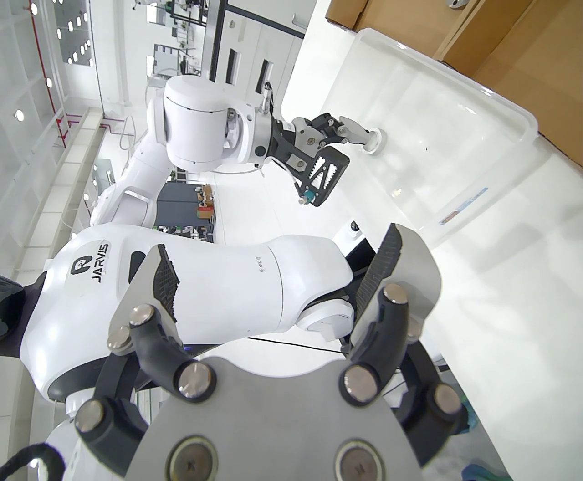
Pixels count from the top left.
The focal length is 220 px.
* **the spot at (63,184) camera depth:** 4165 mm.
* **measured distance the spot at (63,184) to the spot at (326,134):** 5858 mm.
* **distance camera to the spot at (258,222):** 2779 mm.
